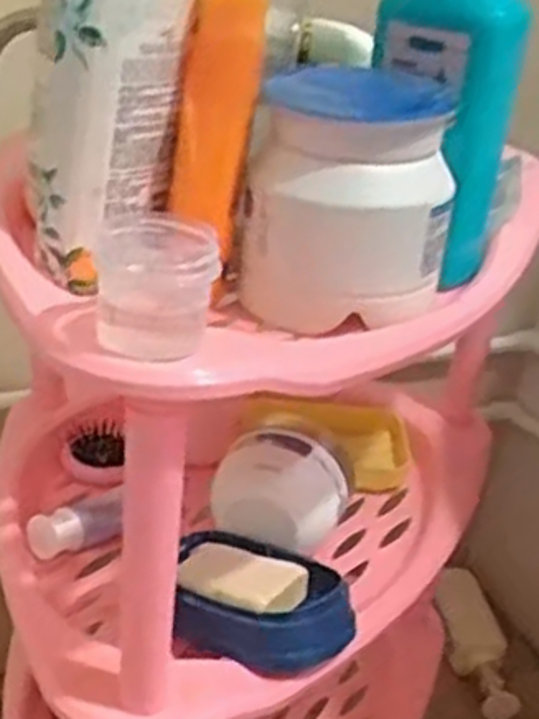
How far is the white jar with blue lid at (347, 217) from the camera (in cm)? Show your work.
Edges: (330, 65), (330, 332)
True span ~ 14.3 cm
Span in the image = 332 - 65 = 267 px
Focal length ~ 1070 px
Distance from the camera = focal length * true span / span in the image = 1070 * 14.3 / 267 = 57.3 cm
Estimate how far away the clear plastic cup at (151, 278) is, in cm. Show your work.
Edges: (158, 213), (158, 361)
True span ~ 6.5 cm
Span in the image = 361 - 213 = 148 px
Distance from the camera = focal length * true span / span in the image = 1070 * 6.5 / 148 = 47.0 cm
